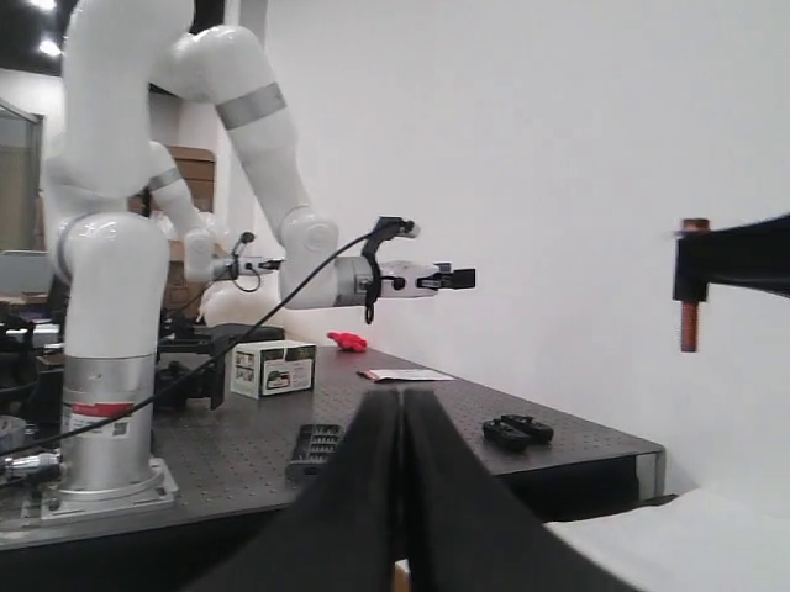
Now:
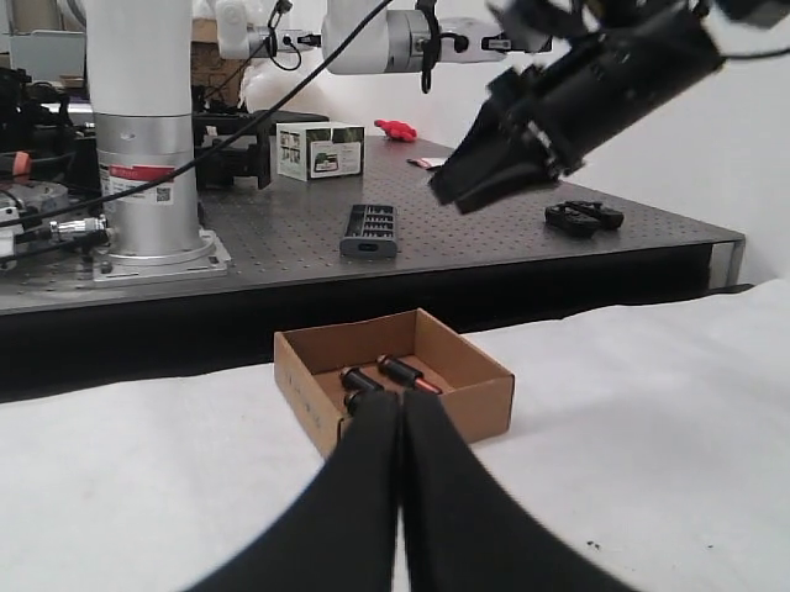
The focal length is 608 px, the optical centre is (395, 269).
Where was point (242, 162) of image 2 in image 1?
[197, 384]
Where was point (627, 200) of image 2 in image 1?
[557, 411]
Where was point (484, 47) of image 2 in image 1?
[418, 286]
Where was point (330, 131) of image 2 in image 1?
[283, 350]
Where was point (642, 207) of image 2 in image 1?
[571, 419]
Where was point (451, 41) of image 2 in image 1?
[390, 282]
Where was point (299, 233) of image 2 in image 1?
[247, 457]
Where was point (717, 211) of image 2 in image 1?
[638, 423]
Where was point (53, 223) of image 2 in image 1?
[8, 460]
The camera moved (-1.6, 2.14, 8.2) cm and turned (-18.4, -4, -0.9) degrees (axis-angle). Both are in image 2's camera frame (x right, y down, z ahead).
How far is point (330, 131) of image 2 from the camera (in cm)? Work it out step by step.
Match in image 1: (283, 350)
Lens distortion: small
Without the rotation = (283, 350) rotated by (18.4, 4, 0.9) degrees = (326, 152)
Parallax in y = 152 - 131 = 21 px
Pixels from centre = 152 - 269 = -117 px
Depth = (focal length × move down - pixels from centre × move ahead) / parallax = (608 × 2.14 - (-117) × 8.2) / 21 = (1301.12 - (-959.4)) / 21 = 2260.52 / 21 = 107.6 cm
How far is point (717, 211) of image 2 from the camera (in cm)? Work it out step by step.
Match in image 1: (638, 423)
Lens distortion: small
Without the rotation = (638, 423) rotated by (18.4, 4, 0.9) degrees = (680, 230)
Parallax in x = 680 - 717 = -37 px
Pixels from centre = 680 - 395 = 285 px
Depth = (focal length × move right - pixels from centre × move ahead) / parallax = (608 × (-1.6) - 285 × 8.2) / (-37) = (-972.8 - 2337) / (-37) = -3309.8 / (-37) = 89.5 cm
